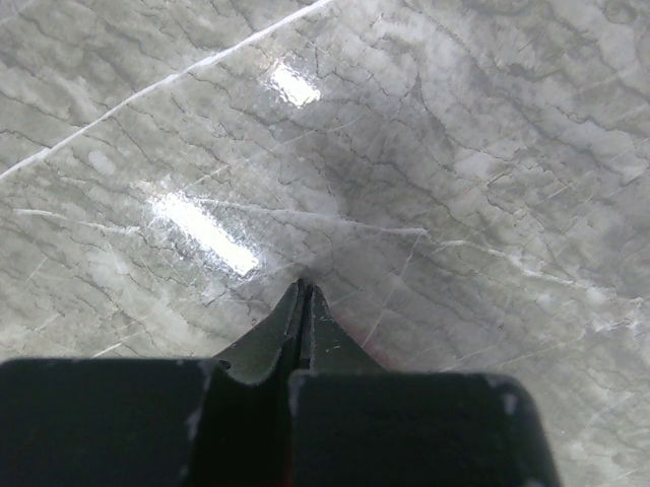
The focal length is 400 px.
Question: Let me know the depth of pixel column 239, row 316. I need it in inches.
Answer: 6.2 in.

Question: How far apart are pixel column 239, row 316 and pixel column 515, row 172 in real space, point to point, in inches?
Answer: 4.5 in.

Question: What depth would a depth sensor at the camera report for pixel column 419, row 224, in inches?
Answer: 5.7 in.

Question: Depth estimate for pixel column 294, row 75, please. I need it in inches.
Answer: 5.2 in.

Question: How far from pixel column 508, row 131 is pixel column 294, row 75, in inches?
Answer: 3.0 in.

